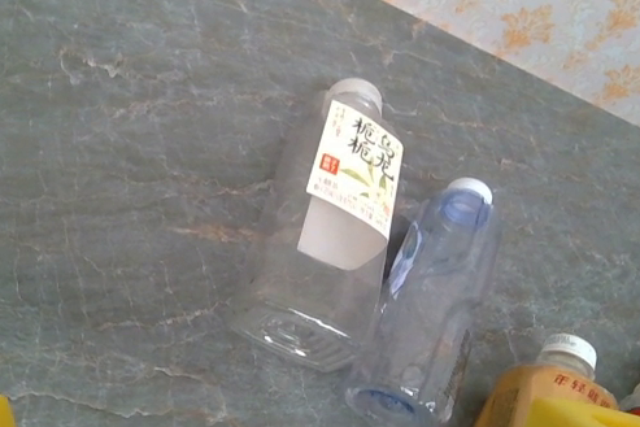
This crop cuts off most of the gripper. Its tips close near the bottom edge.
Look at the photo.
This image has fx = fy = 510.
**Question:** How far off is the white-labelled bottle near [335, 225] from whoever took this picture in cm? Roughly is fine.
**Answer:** 27 centimeters

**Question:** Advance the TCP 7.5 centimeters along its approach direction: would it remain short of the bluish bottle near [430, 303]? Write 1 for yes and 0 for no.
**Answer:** 1

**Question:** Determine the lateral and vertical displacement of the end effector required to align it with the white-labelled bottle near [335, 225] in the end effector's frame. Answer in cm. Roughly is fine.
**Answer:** 4 centimeters right, then 4 centimeters down

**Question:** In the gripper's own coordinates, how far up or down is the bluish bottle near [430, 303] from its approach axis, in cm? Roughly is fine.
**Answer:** 8 centimeters down

